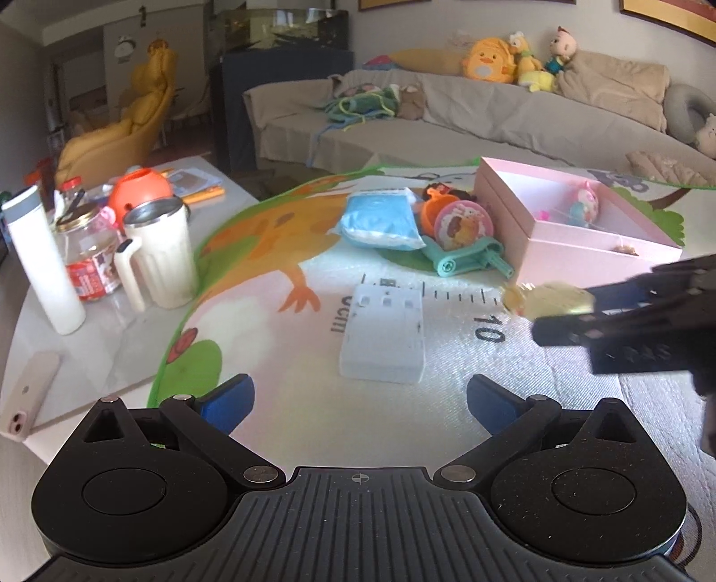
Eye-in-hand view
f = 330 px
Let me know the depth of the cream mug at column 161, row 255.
0.370 metres.

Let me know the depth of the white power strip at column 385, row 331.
0.225 metres.

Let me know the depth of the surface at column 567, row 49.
0.909 metres.

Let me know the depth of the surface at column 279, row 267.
0.299 metres.

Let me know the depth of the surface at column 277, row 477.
0.060 metres.

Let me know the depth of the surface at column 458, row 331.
0.232 metres.

